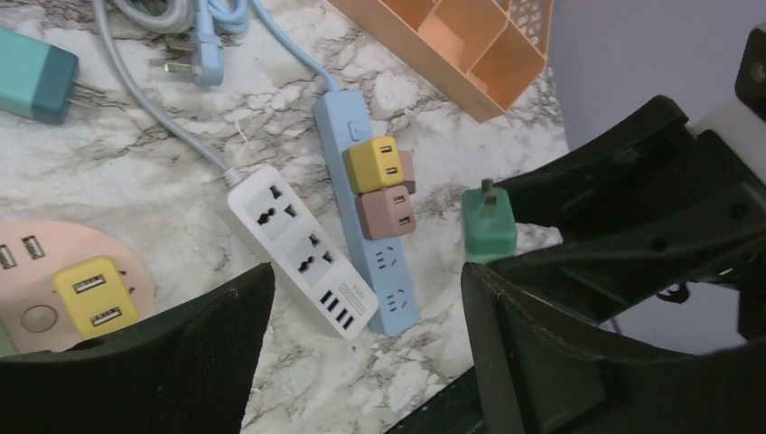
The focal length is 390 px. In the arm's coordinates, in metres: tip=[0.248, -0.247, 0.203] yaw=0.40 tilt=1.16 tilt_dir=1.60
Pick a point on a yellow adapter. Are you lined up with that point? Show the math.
Yellow adapter: at (373, 163)
Going straight down, the gripper lands at: (213, 276)
Error right in the image ≈ 0.099 m
Error up in the image ≈ 0.090 m
Image right, in the arm's axes = (cos(yaw), sin(yaw)) = (cos(0.40), sin(0.40)) = (0.921, 0.389)
Image up, in the arm's axes = (-sin(yaw), cos(yaw)) = (-0.389, 0.921)
Move = error right × image right + error up × image up = 0.099 × (0.921, 0.389) + 0.090 × (-0.389, 0.921) = (0.056, 0.121) m
Goal = tip + move = (0.248, -0.247) + (0.056, 0.121) = (0.304, -0.126) m
Distance to move = √(0.056² + 0.121²) = 0.133 m
Lined up (within 0.02 m)? 0.133 ≥ 0.02, so no
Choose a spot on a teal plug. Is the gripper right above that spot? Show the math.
Teal plug: at (485, 202)
Going straight down, the gripper lands at: (213, 276)
Error right in the image ≈ 0.084 m
Error up in the image ≈ 0.037 m
Image right, in the arm's axes = (cos(yaw), sin(yaw)) = (cos(0.40), sin(0.40)) = (0.921, 0.389)
Image up, in the arm's axes = (-sin(yaw), cos(yaw)) = (-0.389, 0.921)
Move = error right × image right + error up × image up = 0.084 × (0.921, 0.389) + 0.037 × (-0.389, 0.921) = (0.063, 0.067) m
Goal = tip + move = (0.248, -0.247) + (0.063, 0.067) = (0.311, -0.180) m
Distance to move = √(0.063² + 0.067²) = 0.092 m
Lined up (within 0.02 m)? 0.092 ≥ 0.02, so no
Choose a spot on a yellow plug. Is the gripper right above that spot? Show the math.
Yellow plug: at (88, 285)
Going straight down, the gripper lands at: (213, 276)
Error right in the image ≈ -0.079 m
Error up in the image ≈ -0.006 m
Image right, in the arm's axes = (cos(yaw), sin(yaw)) = (cos(0.40), sin(0.40)) = (0.921, 0.389)
Image up, in the arm's axes = (-sin(yaw), cos(yaw)) = (-0.389, 0.921)
Move = error right × image right + error up × image up = -0.079 × (0.921, 0.389) + (-0.006) × (-0.389, 0.921) = (-0.070, -0.036) m
Goal = tip + move = (0.248, -0.247) + (-0.070, -0.036) = (0.178, -0.283) m
Distance to move = √((-0.070)² + (-0.036)²) = 0.079 m
Lined up (within 0.02 m)? 0.079 ≥ 0.02, so no
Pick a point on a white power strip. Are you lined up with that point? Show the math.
White power strip: at (264, 212)
Going straight down, the gripper lands at: (213, 276)
Error right in the image ≈ 0.025 m
Error up in the image ≈ 0.047 m
Image right, in the arm's axes = (cos(yaw), sin(yaw)) = (cos(0.40), sin(0.40)) = (0.921, 0.389)
Image up, in the arm's axes = (-sin(yaw), cos(yaw)) = (-0.389, 0.921)
Move = error right × image right + error up × image up = 0.025 × (0.921, 0.389) + 0.047 × (-0.389, 0.921) = (0.005, 0.053) m
Goal = tip + move = (0.248, -0.247) + (0.005, 0.053) = (0.253, -0.194) m
Distance to move = √(0.005² + 0.053²) = 0.053 m
Lined up (within 0.02 m)? 0.053 ≥ 0.02, so no
